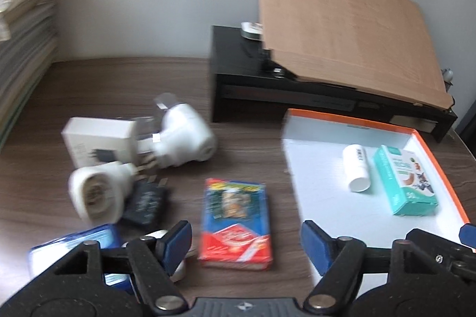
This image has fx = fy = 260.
In the image, the bandage box at (x=408, y=190) is, relative to the red-and-blue pack, on the right.
Sliding the bandage box at (x=408, y=190) over to the red-and-blue pack would move it in the image in this vertical direction: down.
